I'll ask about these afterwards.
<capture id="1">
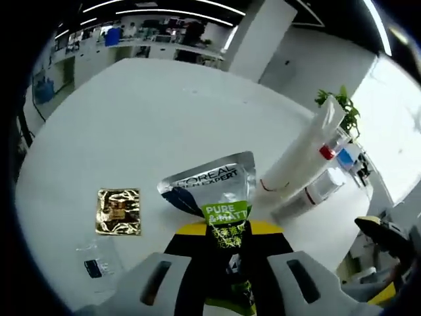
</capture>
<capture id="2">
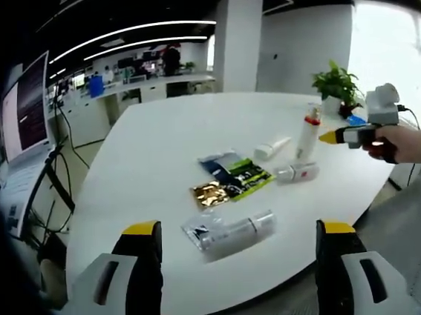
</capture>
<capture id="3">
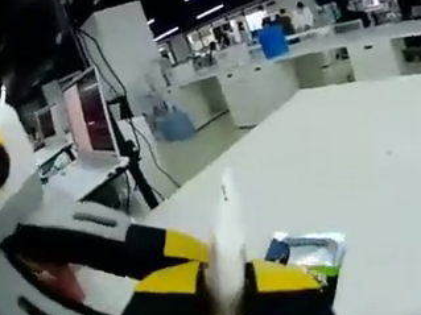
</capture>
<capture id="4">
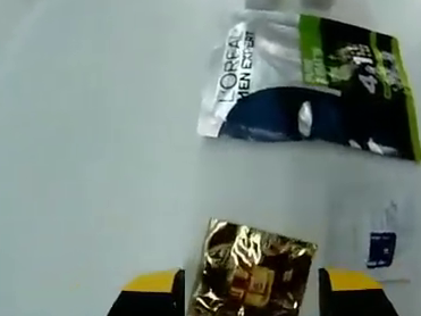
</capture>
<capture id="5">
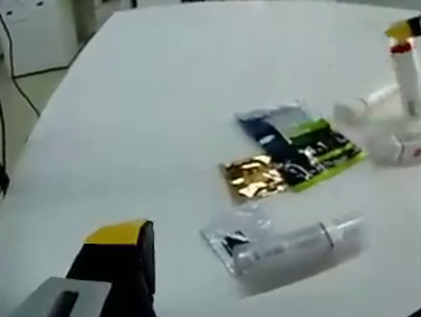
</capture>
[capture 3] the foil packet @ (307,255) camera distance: 0.355 metres
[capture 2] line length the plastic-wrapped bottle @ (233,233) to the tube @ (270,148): 0.268 metres
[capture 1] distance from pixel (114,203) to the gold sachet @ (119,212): 0.015 metres
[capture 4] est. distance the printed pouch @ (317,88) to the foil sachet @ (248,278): 0.126 metres
